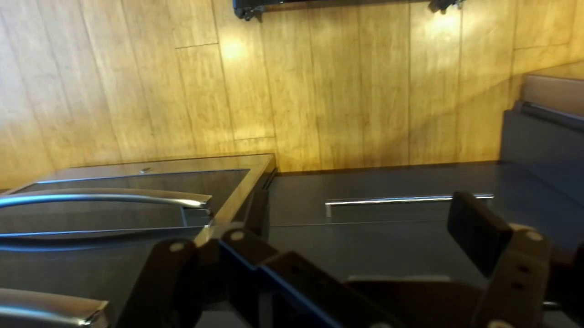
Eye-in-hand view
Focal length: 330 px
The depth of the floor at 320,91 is 102.7cm.
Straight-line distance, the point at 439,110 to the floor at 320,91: 36.0cm.
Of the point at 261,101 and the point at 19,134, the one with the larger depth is the point at 19,134.
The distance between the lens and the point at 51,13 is 107.9cm.
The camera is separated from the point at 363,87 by 100.3cm.
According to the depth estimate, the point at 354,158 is 108.7cm from the camera.
